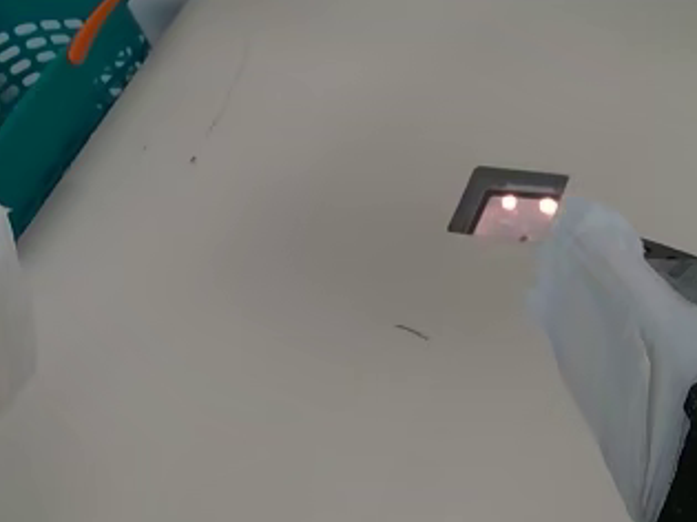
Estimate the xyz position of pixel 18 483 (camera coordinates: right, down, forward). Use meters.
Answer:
(-0.211, 0.143, 0.551)

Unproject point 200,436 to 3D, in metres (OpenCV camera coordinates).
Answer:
(-0.088, 0.105, 0.517)

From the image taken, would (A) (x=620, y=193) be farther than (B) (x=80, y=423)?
No

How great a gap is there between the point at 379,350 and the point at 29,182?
1.183ft

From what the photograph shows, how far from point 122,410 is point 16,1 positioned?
0.52 metres

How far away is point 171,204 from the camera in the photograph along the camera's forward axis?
0.65 m

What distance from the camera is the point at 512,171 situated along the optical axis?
53.6 centimetres

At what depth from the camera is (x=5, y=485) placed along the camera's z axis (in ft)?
1.82

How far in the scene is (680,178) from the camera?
0.48 meters

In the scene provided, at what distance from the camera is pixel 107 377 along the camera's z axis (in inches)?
22.59

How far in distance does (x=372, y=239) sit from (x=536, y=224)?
10.3cm

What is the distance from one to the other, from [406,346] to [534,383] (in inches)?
3.08

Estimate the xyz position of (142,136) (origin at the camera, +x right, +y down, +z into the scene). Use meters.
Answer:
(-0.169, -0.102, 0.711)

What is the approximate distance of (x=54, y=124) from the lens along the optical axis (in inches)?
28.15

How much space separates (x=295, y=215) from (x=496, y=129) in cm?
14.4

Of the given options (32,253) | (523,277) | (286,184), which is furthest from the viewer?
(32,253)

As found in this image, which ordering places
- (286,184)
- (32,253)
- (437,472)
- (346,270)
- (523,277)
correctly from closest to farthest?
(437,472) < (523,277) < (346,270) < (286,184) < (32,253)

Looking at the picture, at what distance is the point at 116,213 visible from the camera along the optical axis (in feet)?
2.19

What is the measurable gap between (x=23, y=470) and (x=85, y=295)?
13.3cm

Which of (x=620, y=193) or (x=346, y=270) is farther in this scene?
(x=346, y=270)

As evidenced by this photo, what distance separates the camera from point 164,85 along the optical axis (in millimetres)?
739

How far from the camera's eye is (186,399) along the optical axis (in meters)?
0.54

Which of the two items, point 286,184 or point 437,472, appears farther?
point 286,184
